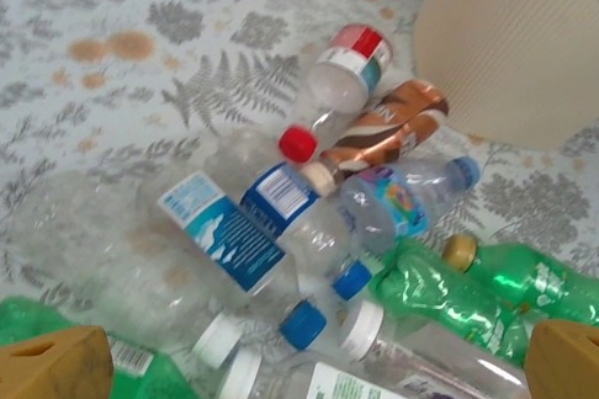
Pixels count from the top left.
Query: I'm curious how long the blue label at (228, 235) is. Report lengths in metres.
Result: That's around 0.09 metres.
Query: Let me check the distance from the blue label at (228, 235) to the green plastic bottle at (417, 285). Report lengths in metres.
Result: Around 0.14 metres, point to point.
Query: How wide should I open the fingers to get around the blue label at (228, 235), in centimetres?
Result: 4 centimetres, roughly.
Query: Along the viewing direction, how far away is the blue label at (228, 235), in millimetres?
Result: 331 millimetres, roughly.
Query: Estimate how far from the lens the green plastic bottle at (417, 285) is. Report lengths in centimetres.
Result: Its depth is about 36 centimetres.
